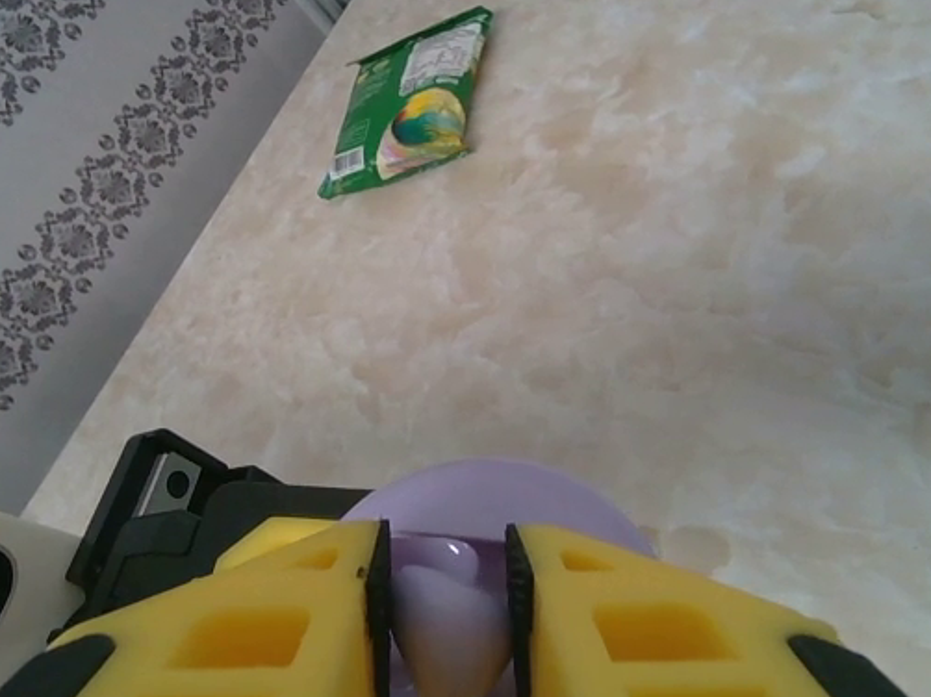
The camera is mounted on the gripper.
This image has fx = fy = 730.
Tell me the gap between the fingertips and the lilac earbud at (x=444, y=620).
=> 0.7 centimetres
